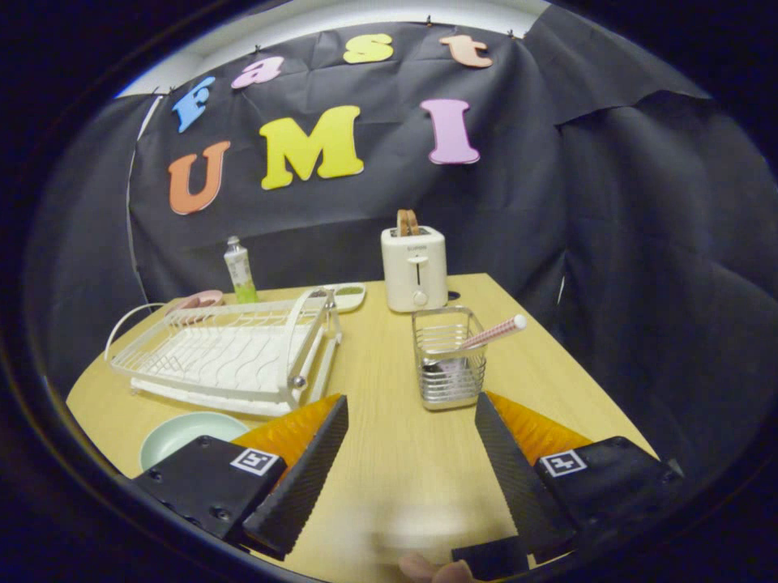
- the cream toaster how wide
Reply in plain English.
- I'd put it at 4.7 in.
- What's the camera depth reading for the cream toaster? Reply in plain English.
- Somewhere near 18.4 in.
- what depth is the dish rack at (x=224, y=357) at
Reply in plain English.
- Around 13.8 in.
- Tell me the distance from the viewpoint to the plate at (x=220, y=426). Reply in plain English.
- The plate at (x=220, y=426) sits about 7.7 in away.
